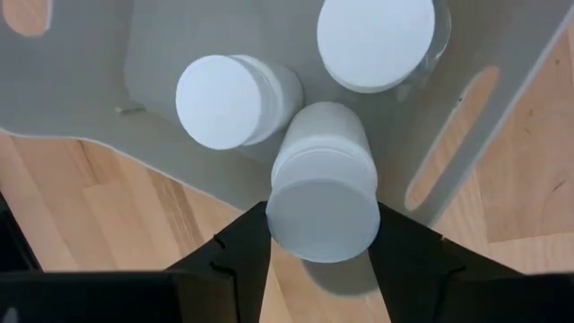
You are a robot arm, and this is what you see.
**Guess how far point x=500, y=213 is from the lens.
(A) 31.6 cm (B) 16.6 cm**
B

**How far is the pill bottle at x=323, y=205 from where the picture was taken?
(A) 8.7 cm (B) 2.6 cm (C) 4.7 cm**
A

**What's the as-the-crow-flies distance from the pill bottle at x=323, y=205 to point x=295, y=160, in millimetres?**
17 mm.

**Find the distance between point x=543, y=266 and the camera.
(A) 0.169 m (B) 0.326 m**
A

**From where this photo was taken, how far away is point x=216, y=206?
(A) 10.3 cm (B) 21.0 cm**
B

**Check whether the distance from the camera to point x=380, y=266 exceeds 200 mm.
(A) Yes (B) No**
B

